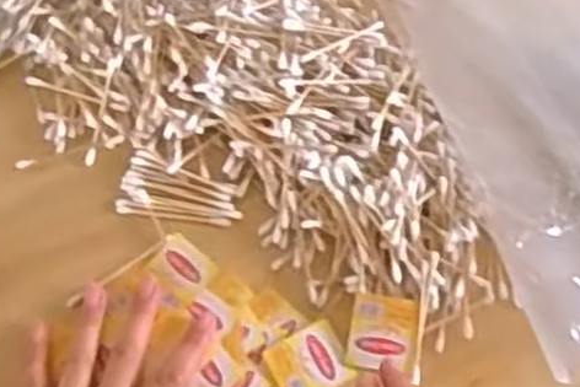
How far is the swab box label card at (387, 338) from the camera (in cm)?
53.7
